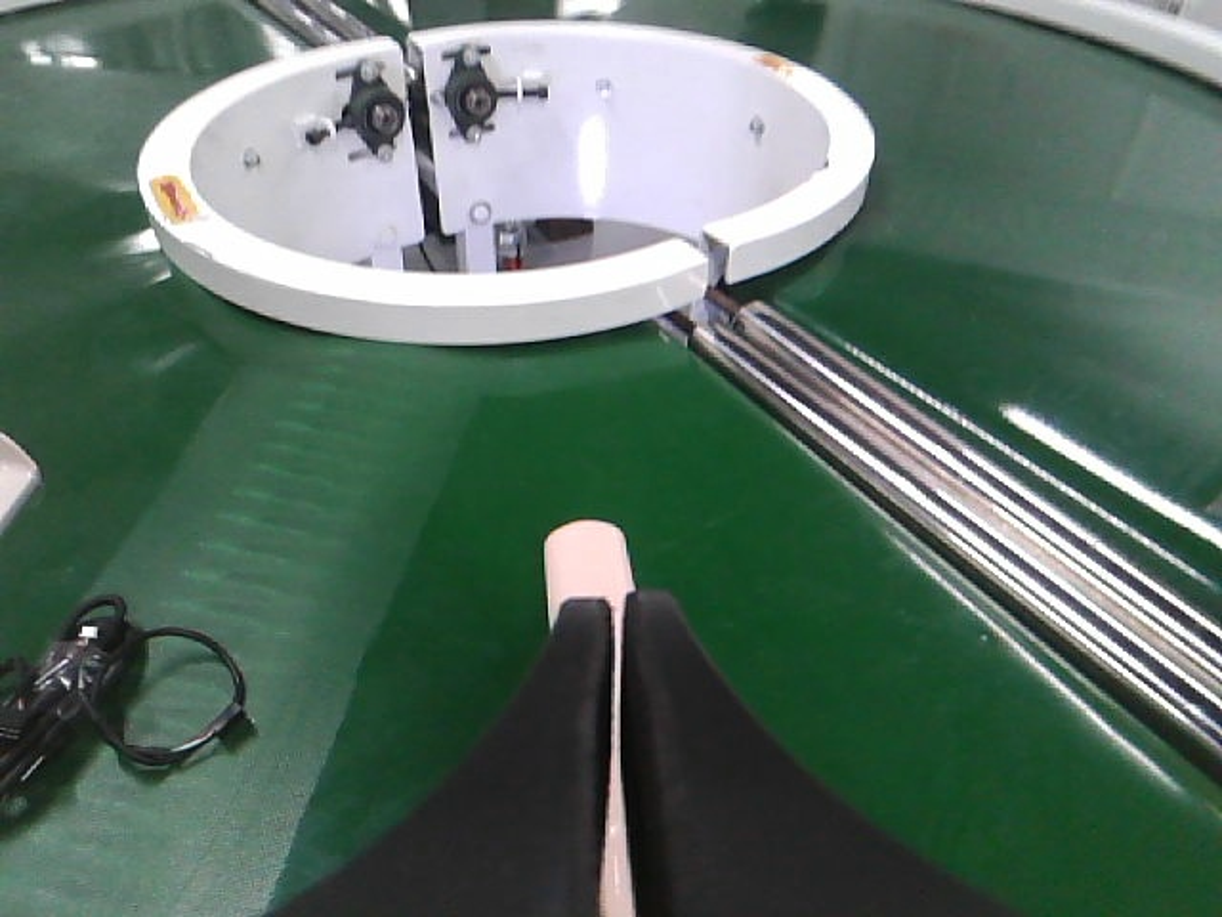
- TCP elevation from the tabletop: 27.1 cm
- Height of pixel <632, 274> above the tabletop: 4.0 cm
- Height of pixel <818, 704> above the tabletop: 0.0 cm
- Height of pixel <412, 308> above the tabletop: 3.5 cm
